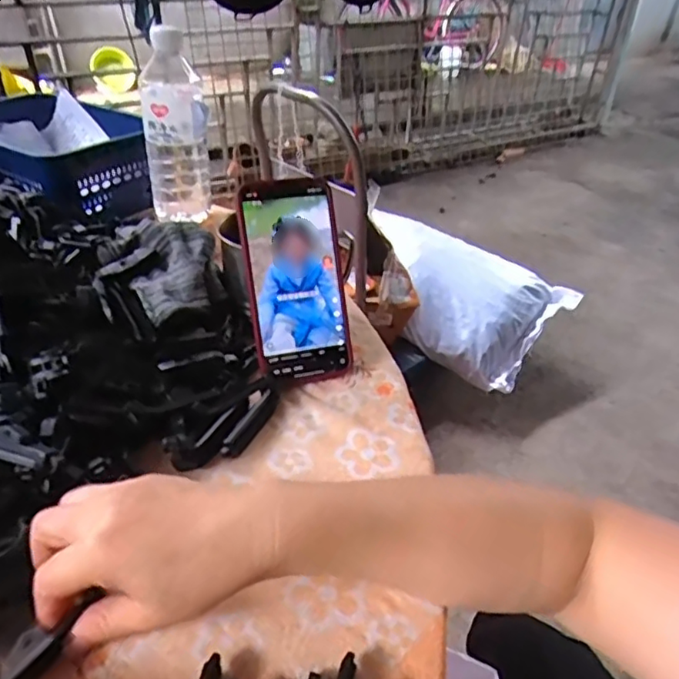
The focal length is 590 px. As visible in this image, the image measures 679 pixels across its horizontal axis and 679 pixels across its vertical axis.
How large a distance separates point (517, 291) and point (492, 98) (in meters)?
1.087

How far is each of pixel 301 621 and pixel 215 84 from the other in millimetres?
2046

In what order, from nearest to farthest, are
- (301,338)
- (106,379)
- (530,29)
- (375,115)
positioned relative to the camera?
(106,379) < (301,338) < (530,29) < (375,115)

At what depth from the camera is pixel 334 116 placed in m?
1.019

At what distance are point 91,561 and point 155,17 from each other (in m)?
2.010

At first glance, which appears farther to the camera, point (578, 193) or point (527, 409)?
point (578, 193)

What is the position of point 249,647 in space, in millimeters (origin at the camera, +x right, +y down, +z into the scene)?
(-47, 162, 309)

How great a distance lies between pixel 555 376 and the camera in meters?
1.644

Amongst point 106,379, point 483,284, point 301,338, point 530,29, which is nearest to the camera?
point 106,379

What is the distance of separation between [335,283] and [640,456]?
1.228 meters

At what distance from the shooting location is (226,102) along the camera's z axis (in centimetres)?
208.9

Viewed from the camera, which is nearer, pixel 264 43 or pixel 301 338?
pixel 301 338

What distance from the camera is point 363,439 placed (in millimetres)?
435

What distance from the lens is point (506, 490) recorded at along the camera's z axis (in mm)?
358

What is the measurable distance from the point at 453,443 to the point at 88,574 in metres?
1.241

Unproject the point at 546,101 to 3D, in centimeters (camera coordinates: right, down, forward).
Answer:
(82.9, -95.2, 234.9)

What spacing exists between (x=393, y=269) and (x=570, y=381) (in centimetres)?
69.4

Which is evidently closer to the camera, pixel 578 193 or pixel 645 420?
pixel 645 420

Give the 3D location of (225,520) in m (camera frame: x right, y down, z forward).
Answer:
(-0.056, 0.089, 0.288)

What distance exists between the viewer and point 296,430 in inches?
17.33

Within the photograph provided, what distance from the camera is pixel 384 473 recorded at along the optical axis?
41.1 centimetres

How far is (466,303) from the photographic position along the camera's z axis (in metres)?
1.489

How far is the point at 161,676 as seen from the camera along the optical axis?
295 millimetres
